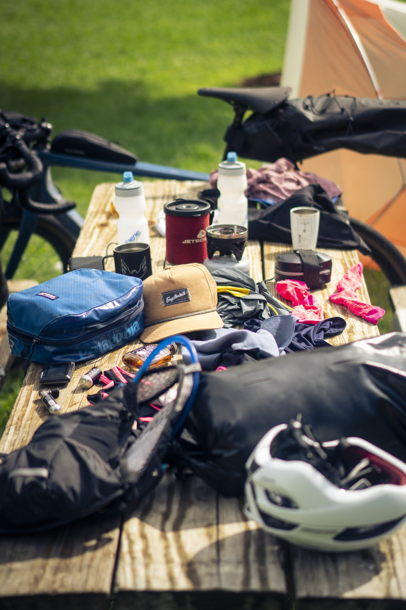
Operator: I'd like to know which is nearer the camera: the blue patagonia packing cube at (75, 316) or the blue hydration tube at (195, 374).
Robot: The blue hydration tube sits closer.
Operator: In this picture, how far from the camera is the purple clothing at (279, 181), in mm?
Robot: The purple clothing at (279, 181) sits about 2188mm away.
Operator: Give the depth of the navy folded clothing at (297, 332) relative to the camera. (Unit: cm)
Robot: Roughly 155.3cm from the viewpoint.
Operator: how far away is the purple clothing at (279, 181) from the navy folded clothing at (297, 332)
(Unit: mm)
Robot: The distance is about 748mm.
